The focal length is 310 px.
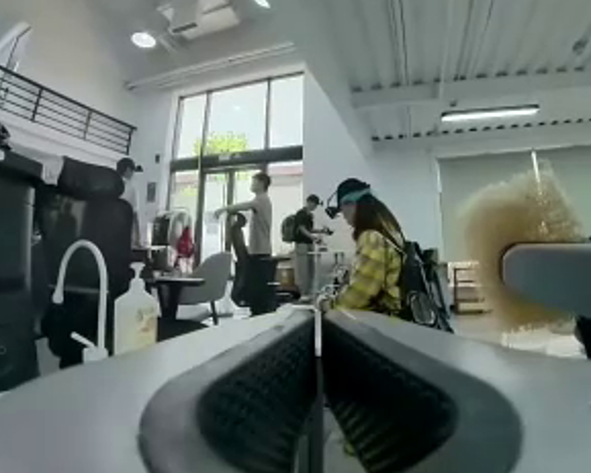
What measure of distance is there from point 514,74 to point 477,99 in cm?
52.2

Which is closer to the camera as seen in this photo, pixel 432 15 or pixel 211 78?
pixel 432 15

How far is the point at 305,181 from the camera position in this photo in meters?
5.47

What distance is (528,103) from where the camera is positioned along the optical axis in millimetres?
2969

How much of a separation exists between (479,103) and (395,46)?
1.58 meters

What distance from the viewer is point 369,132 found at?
4.58 m

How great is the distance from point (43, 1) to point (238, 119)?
4.60 metres

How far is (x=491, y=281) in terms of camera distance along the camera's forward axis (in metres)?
0.14

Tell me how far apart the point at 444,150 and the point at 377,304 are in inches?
166.04

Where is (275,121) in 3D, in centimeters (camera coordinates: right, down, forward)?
(-44.2, -233.7, 601.5)

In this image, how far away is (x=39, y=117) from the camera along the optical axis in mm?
4750

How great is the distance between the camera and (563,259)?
10.1 centimetres

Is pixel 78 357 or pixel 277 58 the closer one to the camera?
pixel 78 357

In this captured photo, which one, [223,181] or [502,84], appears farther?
[223,181]

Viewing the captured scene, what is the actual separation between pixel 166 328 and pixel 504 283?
137.4 centimetres

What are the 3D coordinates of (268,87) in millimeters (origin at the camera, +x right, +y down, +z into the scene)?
(-602, -3151, 6016)

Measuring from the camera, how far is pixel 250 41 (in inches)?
207.31

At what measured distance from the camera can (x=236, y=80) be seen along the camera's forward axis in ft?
20.24

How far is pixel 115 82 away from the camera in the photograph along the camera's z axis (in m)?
6.15

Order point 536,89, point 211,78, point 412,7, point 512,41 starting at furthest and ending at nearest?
point 211,78, point 536,89, point 512,41, point 412,7

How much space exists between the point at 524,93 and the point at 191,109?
21.894ft

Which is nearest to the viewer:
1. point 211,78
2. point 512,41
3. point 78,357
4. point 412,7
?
point 78,357

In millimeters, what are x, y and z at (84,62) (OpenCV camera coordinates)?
(-4598, -3439, 5175)
